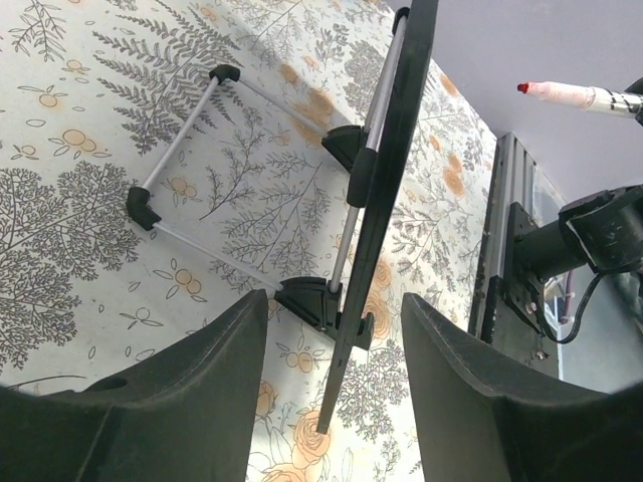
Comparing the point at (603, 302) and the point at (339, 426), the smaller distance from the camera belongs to the point at (339, 426).
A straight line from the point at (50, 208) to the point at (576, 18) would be 71.4 cm long.
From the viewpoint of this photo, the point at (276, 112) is 36.1 cm away.
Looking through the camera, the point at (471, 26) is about 66.4 cm away.
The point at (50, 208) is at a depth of 21.6 cm.
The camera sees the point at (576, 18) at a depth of 61.3 cm.
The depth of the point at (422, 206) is 44.6 cm.
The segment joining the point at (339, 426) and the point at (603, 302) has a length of 62.1 cm.
